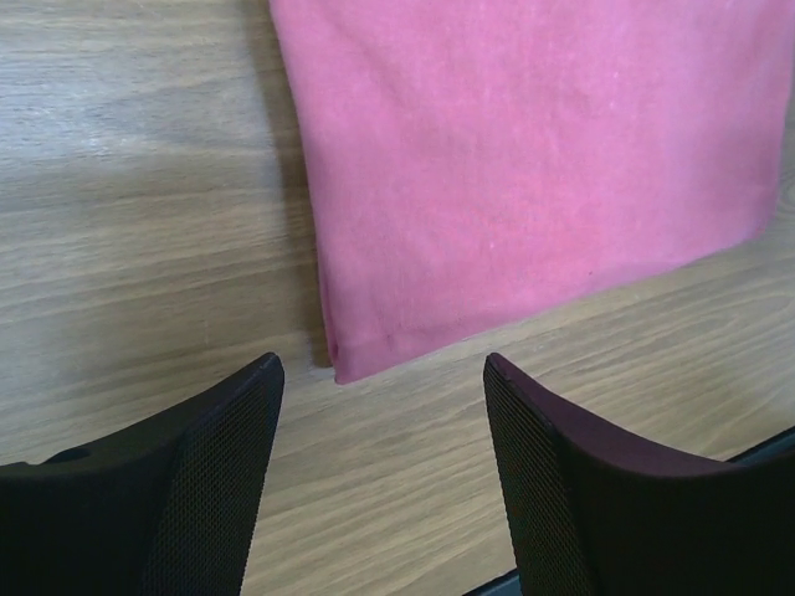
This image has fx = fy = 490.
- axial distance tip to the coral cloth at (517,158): 0.100 meters
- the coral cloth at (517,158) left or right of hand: right
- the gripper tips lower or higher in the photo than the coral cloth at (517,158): lower
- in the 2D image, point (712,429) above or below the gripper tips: below
